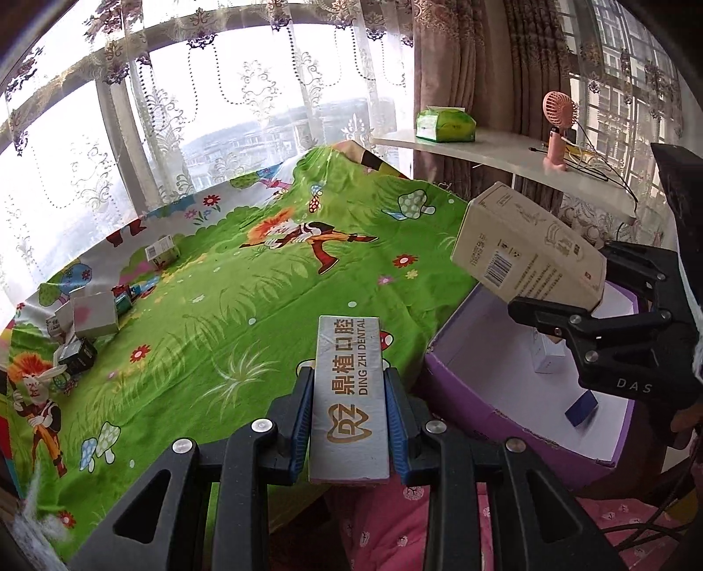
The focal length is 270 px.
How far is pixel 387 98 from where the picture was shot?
73.3cm

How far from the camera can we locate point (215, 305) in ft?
1.16

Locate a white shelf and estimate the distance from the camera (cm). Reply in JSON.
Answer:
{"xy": [505, 158], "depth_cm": 43.7}

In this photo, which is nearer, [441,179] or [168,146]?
[168,146]

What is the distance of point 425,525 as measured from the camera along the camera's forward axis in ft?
0.56

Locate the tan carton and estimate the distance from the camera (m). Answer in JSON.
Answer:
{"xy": [527, 245], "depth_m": 0.121}

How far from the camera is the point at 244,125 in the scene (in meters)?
0.57

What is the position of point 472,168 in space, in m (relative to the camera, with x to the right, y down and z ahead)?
(0.578, -0.619, 1.036)

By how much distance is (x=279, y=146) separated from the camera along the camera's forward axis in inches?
25.81

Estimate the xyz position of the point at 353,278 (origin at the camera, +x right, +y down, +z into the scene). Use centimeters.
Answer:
(0.9, -3.2, 35.3)

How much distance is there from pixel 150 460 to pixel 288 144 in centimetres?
77.6

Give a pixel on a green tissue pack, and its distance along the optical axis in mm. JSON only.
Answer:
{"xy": [446, 125], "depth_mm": 516}

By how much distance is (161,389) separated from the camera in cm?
25.0

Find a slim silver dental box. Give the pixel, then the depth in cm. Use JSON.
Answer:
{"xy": [349, 395], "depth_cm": 10.4}

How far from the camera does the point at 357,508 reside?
0.672 ft

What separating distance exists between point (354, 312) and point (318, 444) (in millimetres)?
223

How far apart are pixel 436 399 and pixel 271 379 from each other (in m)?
0.17

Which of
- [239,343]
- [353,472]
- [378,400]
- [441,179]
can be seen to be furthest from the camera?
[441,179]

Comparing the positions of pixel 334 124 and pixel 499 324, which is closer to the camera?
pixel 499 324

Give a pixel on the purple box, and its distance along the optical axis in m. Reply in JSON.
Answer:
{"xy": [462, 395], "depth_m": 0.218}

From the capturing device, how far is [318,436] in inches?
3.65

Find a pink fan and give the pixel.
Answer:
(560, 128)

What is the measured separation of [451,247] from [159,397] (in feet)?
1.40
